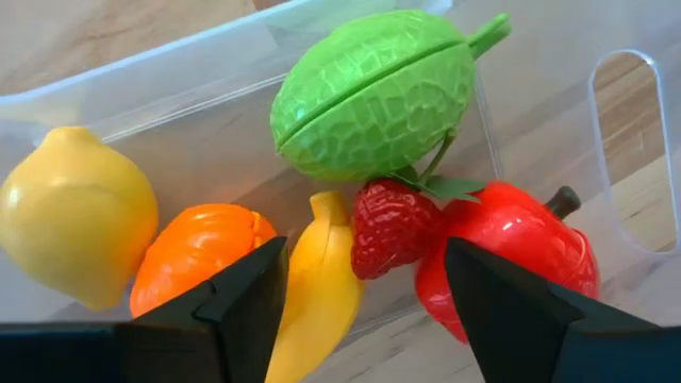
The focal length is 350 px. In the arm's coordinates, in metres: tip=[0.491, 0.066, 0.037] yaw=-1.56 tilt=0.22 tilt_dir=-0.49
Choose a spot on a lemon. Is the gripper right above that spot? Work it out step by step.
Lemon: at (73, 213)
Spot straight below the gripper: (371, 249)
Gap right in the image: about -0.093 m
Gap up in the image: about 0.014 m
Image right, in the arm's axes = (cos(yaw), sin(yaw)) = (cos(-1.56), sin(-1.56)) = (0.011, -1.000)
Image up, in the arm's axes = (-sin(yaw), cos(yaw)) = (1.000, 0.011)
Move = gap right * image right + gap up * image up = -0.093 * (0.011, -1.000) + 0.014 * (1.000, 0.011) = (0.013, 0.093) m
Target = tip + move = (0.491, 0.066) + (0.013, 0.093) = (0.504, 0.159) m
Distance to move = sqrt(0.013^2 + 0.093^2) = 0.094 m
Lined up (within 0.02 m)? 0.094 >= 0.02, so no
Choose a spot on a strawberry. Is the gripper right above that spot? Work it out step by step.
Strawberry: at (394, 226)
Spot straight below the gripper: (371, 249)
Gap right in the image: about 0.007 m
Gap up in the image: about 0.008 m
Image right, in the arm's axes = (cos(yaw), sin(yaw)) = (cos(-1.56), sin(-1.56)) = (0.011, -1.000)
Image up, in the arm's axes = (-sin(yaw), cos(yaw)) = (1.000, 0.011)
Move = gap right * image right + gap up * image up = 0.007 * (0.011, -1.000) + 0.008 * (1.000, 0.011) = (0.008, -0.007) m
Target = tip + move = (0.491, 0.066) + (0.008, -0.007) = (0.499, 0.059) m
Distance to move = sqrt(0.008^2 + (-0.007)^2) = 0.011 m
Lined up (within 0.02 m)? 0.011 < 0.02, so yes
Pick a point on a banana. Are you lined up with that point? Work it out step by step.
Banana: at (318, 293)
Spot straight below the gripper: (371, 249)
Gap right in the image: about -0.018 m
Gap up in the image: about -0.018 m
Image right, in the arm's axes = (cos(yaw), sin(yaw)) = (cos(-1.56), sin(-1.56)) = (0.011, -1.000)
Image up, in the arm's axes = (-sin(yaw), cos(yaw)) = (1.000, 0.011)
Move = gap right * image right + gap up * image up = -0.018 * (0.011, -1.000) + (-0.018) * (1.000, 0.011) = (-0.018, 0.018) m
Target = tip + move = (0.491, 0.066) + (-0.018, 0.018) = (0.473, 0.084) m
Distance to move = sqrt((-0.018)^2 + 0.018^2) = 0.025 m
Lined up (within 0.02 m)? 0.025 >= 0.02, so no
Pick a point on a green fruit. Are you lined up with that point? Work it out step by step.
Green fruit: at (371, 96)
Spot straight below the gripper: (371, 249)
Gap right in the image: about -0.002 m
Gap up in the image: about 0.047 m
Image right, in the arm's axes = (cos(yaw), sin(yaw)) = (cos(-1.56), sin(-1.56)) = (0.011, -1.000)
Image up, in the arm's axes = (-sin(yaw), cos(yaw)) = (1.000, 0.011)
Move = gap right * image right + gap up * image up = -0.002 * (0.011, -1.000) + 0.047 * (1.000, 0.011) = (0.047, 0.003) m
Target = tip + move = (0.491, 0.066) + (0.047, 0.003) = (0.538, 0.069) m
Distance to move = sqrt(0.047^2 + 0.003^2) = 0.047 m
Lined up (within 0.02 m)? 0.047 >= 0.02, so no
